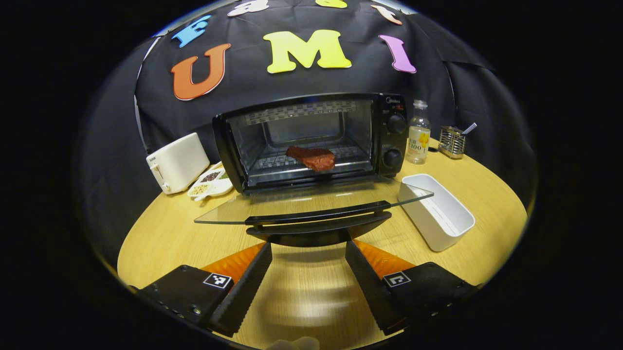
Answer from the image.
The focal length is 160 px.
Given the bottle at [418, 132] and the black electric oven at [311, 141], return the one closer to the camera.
The bottle

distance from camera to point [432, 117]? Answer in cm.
Roughly 53.0 cm

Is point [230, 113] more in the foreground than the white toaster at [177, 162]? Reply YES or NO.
YES

